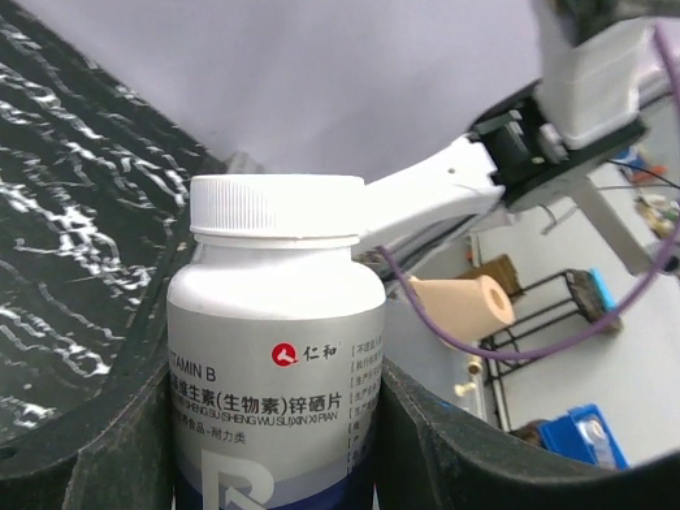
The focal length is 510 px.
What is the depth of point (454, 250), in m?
3.416
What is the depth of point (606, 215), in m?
0.701
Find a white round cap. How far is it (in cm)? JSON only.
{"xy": [232, 204], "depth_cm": 10.0}
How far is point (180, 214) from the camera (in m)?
0.616
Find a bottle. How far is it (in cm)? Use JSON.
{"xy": [274, 318], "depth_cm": 9.7}
